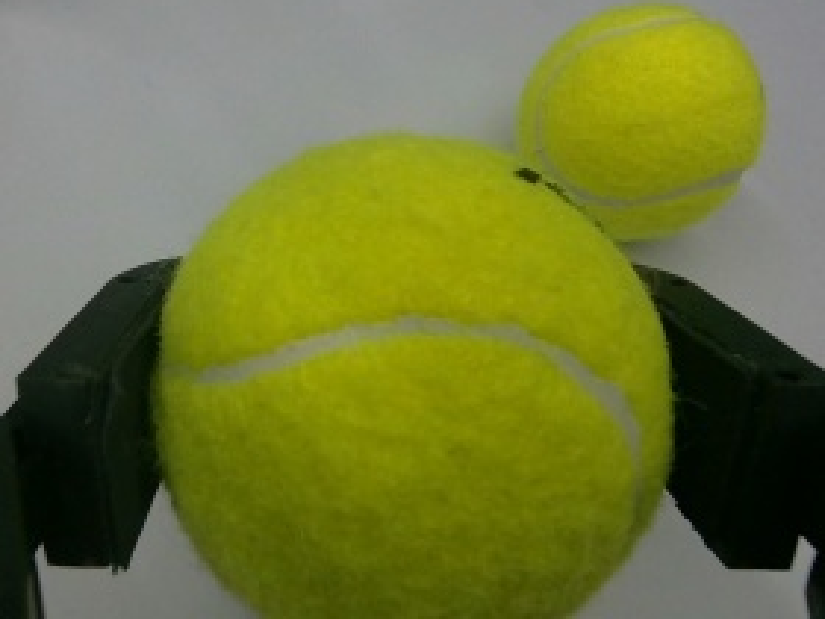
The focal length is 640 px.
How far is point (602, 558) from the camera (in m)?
0.065
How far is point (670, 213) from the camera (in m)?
0.171
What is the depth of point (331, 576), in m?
0.062
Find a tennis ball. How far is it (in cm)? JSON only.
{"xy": [413, 399], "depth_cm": 6.0}
